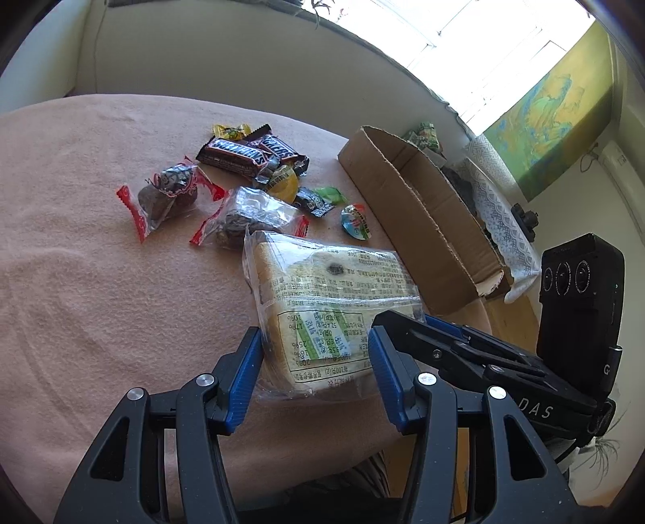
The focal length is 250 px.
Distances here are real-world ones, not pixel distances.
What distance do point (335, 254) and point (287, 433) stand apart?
114mm

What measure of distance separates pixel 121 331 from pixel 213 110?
0.924 ft

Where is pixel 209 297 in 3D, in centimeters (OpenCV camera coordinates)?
(-7.1, 1.9, 14.9)

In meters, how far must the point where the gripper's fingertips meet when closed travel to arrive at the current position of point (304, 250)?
0.044

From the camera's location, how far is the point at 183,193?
0.149 meters

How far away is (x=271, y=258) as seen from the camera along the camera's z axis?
4.63 inches

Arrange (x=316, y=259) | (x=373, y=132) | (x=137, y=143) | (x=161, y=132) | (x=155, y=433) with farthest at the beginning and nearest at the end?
(x=373, y=132) → (x=161, y=132) → (x=137, y=143) → (x=316, y=259) → (x=155, y=433)

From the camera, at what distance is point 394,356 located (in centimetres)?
9.1

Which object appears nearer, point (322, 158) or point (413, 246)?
point (413, 246)

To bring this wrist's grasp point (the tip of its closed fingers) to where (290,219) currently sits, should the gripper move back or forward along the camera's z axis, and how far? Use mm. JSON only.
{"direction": "forward", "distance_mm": 50}

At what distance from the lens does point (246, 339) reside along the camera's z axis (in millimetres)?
105

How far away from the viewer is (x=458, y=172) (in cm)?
112.0

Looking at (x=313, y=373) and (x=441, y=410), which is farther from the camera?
(x=313, y=373)

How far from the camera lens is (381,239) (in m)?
0.279

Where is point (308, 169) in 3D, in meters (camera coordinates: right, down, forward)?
(-0.012, -0.116, 0.277)

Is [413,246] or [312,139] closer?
[413,246]

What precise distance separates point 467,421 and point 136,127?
1.108ft

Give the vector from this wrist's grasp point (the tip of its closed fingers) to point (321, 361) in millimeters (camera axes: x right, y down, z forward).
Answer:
(2, 7, -26)

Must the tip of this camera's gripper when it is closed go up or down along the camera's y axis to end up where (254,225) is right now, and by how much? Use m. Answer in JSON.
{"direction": "up", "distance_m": 0.064}

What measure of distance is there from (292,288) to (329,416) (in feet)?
0.319

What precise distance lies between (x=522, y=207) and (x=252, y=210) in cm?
252.2

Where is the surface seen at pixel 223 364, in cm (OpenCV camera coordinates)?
(-3.7, 3.8, 8.7)

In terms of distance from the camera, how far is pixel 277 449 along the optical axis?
11.7 centimetres

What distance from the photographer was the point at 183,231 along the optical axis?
6.38 inches

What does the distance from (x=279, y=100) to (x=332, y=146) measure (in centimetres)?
44.8

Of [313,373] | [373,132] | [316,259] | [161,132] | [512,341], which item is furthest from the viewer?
[512,341]

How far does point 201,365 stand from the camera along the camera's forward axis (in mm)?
125
